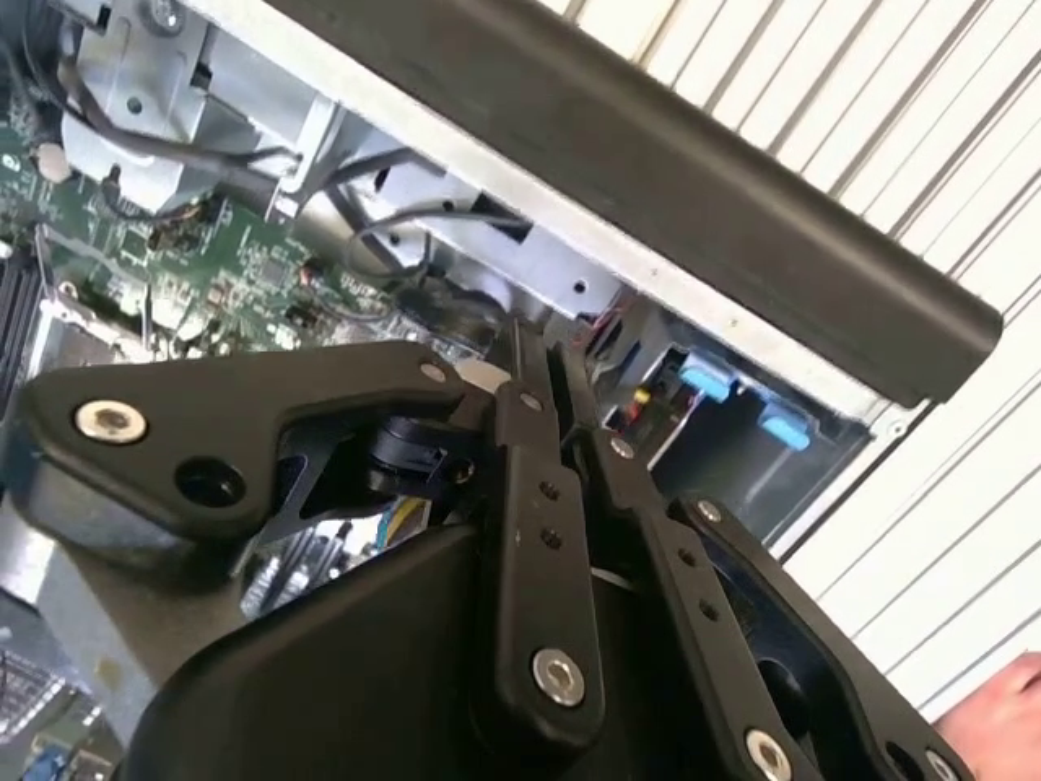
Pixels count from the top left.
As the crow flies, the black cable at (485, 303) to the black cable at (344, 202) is 9.3 cm.
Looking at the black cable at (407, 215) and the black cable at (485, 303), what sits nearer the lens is the black cable at (407, 215).
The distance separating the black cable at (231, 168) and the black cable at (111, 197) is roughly 17.8 cm.
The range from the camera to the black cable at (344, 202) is 34.2 cm.
